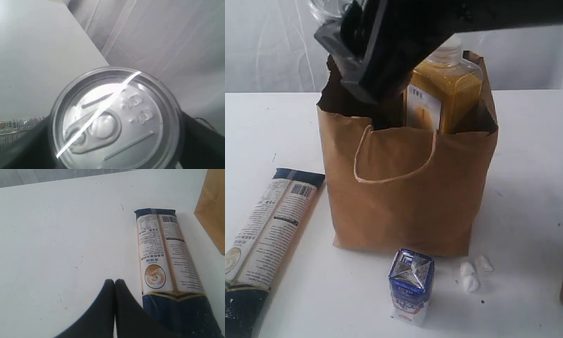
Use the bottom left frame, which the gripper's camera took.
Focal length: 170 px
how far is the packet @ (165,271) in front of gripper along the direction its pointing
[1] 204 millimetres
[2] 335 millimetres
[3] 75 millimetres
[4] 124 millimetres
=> [4] 124 millimetres
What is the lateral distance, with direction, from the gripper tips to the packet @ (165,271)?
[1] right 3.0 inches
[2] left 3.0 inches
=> [1] right 3.0 inches
